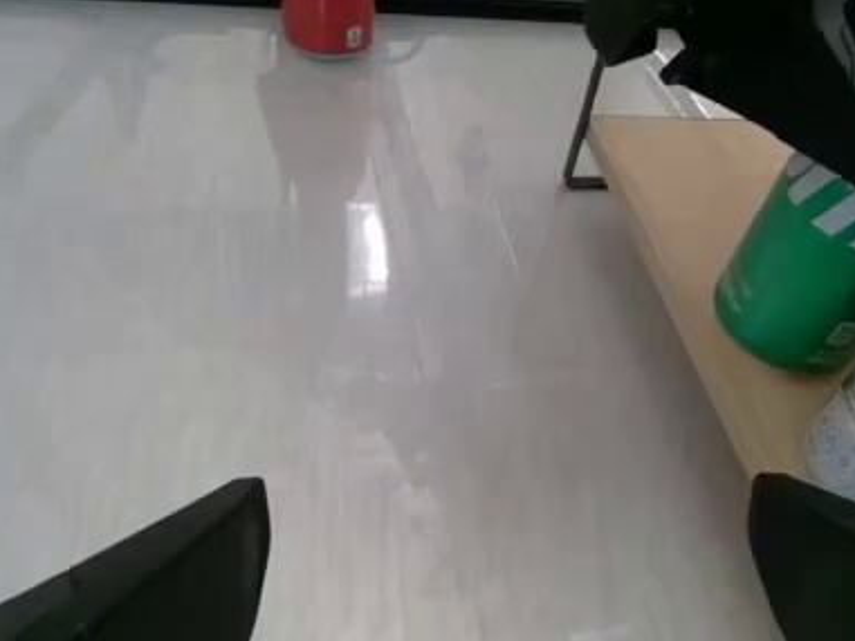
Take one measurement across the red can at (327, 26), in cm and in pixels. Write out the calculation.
Actual span ≈ 6.0 cm
Edge pixels: (286, 26), (371, 26)
Apparent span = 371 − 286 = 85 px
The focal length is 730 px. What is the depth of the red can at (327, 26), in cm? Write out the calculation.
Depth = focal length × actual span ÷ apparent span = 730 × 6.0 ÷ 85 = 51.5 cm
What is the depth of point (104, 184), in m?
0.409
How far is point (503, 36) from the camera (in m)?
0.590
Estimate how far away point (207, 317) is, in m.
0.355
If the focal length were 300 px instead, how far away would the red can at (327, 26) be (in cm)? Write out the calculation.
Depth = focal length × actual span ÷ apparent span = 300 × 6.0 ÷ 85 = 21.2 cm
